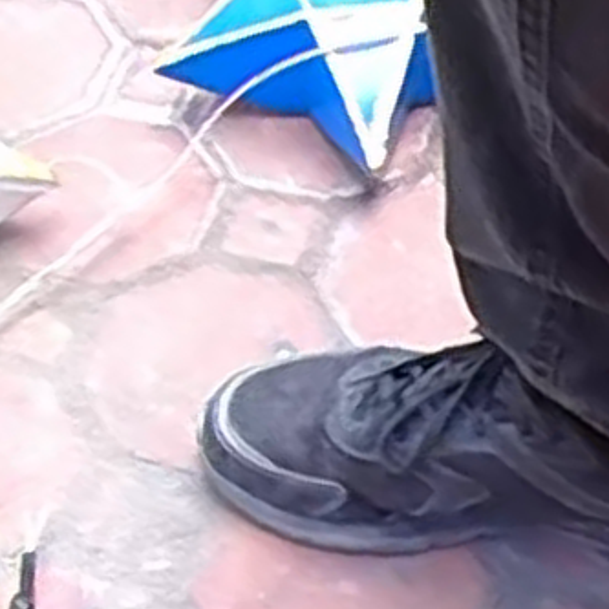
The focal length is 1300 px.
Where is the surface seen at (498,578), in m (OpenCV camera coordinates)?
(0.097, 0.138, 0.654)

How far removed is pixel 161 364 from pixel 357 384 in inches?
5.85

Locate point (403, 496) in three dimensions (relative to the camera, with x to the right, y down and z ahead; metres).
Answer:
(0.048, 0.094, 0.639)

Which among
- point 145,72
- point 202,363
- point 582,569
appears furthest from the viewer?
point 145,72

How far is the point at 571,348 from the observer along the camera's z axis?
54.3 centimetres

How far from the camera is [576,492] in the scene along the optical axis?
0.600 m

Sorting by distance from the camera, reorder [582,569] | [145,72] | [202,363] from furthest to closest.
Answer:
1. [145,72]
2. [202,363]
3. [582,569]

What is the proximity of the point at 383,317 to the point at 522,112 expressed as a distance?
0.320 meters

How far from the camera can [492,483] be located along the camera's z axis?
2.034ft

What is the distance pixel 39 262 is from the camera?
0.807 meters

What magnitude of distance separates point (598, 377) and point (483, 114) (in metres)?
0.121

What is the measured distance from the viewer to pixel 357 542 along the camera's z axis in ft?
2.164

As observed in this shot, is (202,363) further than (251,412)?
Yes

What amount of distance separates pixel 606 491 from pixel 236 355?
251 millimetres

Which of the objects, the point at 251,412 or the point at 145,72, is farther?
the point at 145,72

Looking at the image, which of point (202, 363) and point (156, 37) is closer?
point (202, 363)

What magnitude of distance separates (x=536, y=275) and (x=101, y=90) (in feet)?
1.602

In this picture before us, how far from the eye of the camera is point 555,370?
1.791 ft

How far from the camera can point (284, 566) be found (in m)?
0.659

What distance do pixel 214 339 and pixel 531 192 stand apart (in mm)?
306

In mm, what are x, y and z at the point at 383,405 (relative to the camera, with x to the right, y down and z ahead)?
(39, 50, 646)

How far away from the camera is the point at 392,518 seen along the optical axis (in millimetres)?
647

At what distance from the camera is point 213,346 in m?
0.767
